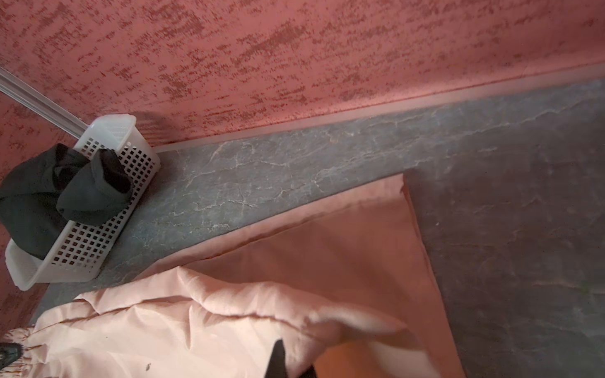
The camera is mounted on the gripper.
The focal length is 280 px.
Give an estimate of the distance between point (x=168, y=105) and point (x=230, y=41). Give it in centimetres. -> around 24.6 centimetres
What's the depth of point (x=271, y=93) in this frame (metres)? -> around 0.450 metres
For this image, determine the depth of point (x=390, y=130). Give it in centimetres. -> around 36.4 centimetres
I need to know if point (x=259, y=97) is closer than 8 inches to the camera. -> no
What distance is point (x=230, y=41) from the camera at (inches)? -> around 14.9 inches
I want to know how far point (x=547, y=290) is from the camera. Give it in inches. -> around 8.8 inches
